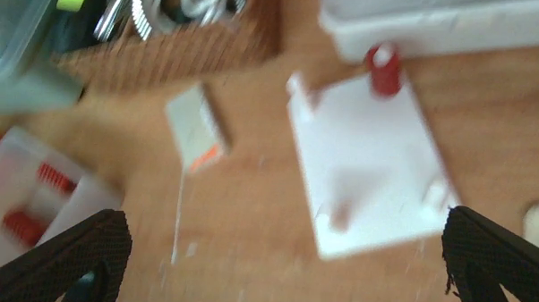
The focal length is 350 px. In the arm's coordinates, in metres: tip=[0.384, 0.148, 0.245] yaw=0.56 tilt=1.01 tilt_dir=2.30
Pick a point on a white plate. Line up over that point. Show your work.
White plate: pixel (368, 161)
Going straight down, the gripper lands at: (364, 277)
Offset right in the image ≈ 0.015 m
Offset up in the image ≈ 0.095 m
Image right, in the arm's axes = (cos(yaw), sin(yaw)) = (cos(0.56), sin(0.56)) = (0.847, 0.531)
Image up, in the arm's axes = (-sin(yaw), cos(yaw)) = (-0.531, 0.847)
Move = offset right × image right + offset up × image up = 0.015 × (0.847, 0.531) + 0.095 × (-0.531, 0.847) = (-0.038, 0.088) m
Goal = tip + move = (0.384, 0.148) + (-0.038, 0.088) = (0.346, 0.236) m
Distance to move = √((-0.038)² + 0.088²) = 0.096 m
Already lined up (within 0.02 m)? 0.096 ≥ 0.02, so no
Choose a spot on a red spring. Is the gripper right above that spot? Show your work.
Red spring: pixel (384, 69)
Going straight down, the gripper lands at: (364, 277)
Offset right in the image ≈ 0.040 m
Offset up in the image ≈ 0.159 m
Image right, in the arm's axes = (cos(yaw), sin(yaw)) = (cos(0.56), sin(0.56)) = (0.847, 0.531)
Image up, in the arm's axes = (-sin(yaw), cos(yaw)) = (-0.531, 0.847)
Move = offset right × image right + offset up × image up = 0.040 × (0.847, 0.531) + 0.159 × (-0.531, 0.847) = (-0.051, 0.156) m
Goal = tip + move = (0.384, 0.148) + (-0.051, 0.156) = (0.333, 0.304) m
Distance to move = √((-0.051)² + 0.156²) = 0.164 m
Lined up (within 0.02 m)? 0.164 ≥ 0.02, so no
